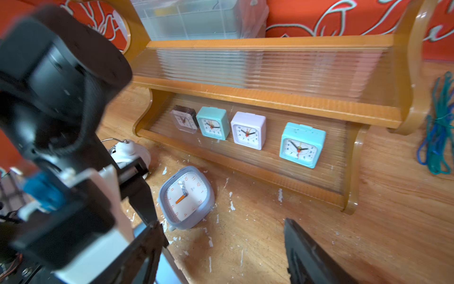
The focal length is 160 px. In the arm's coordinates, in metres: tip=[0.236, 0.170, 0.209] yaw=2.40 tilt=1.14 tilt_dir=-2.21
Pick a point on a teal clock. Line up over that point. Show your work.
Teal clock: pixel (303, 139)
Going straight down, the gripper lands at: (252, 256)
Gap right in the image ≈ 0.101 m
Gap up in the image ≈ 0.135 m
Image right, in the arm's axes = (cos(yaw), sin(yaw)) = (cos(2.40), sin(2.40)) = (-0.737, 0.675)
Image up, in the arm's axes = (-sin(yaw), cos(yaw)) = (-0.675, -0.737)
Move = gap right × image right + gap up × image up = 0.101 × (-0.737, 0.675) + 0.135 × (-0.675, -0.737) = (-0.166, -0.031) m
Goal = tip + move = (0.236, 0.170) + (-0.166, -0.031) = (0.070, 0.139) m
Distance to move = √((-0.166)² + (-0.031)²) = 0.169 m
Lined up to begin with (within 0.02 m)? 0.169 ≥ 0.02, so no
